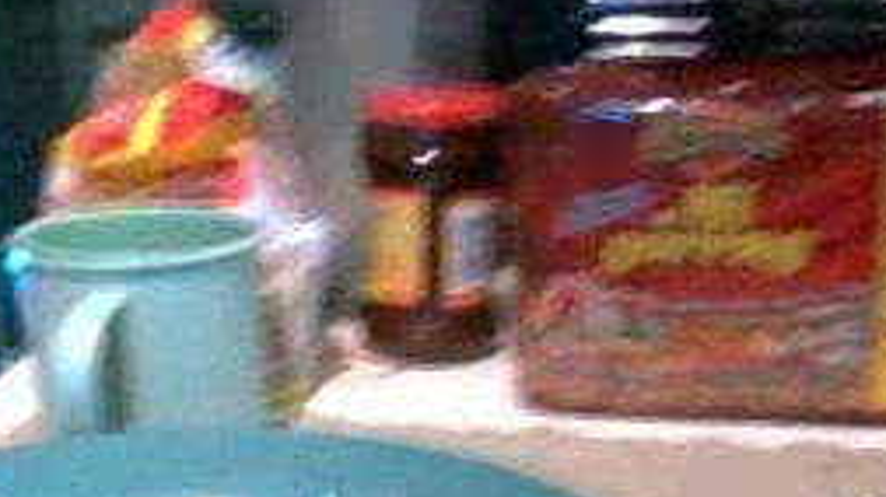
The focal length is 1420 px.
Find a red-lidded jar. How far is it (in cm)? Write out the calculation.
Location: (432, 134)
Edge pixels: (435, 85), (435, 358)
Size in the image = 358 - 85 = 273 px
Actual size ≈ 10.7 cm
Depth = focal length · actual size / size in the image = 1420 · 10.7 / 273 = 55.7 cm
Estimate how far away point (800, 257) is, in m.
0.477
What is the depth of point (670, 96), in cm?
47.5
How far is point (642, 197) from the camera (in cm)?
48.3
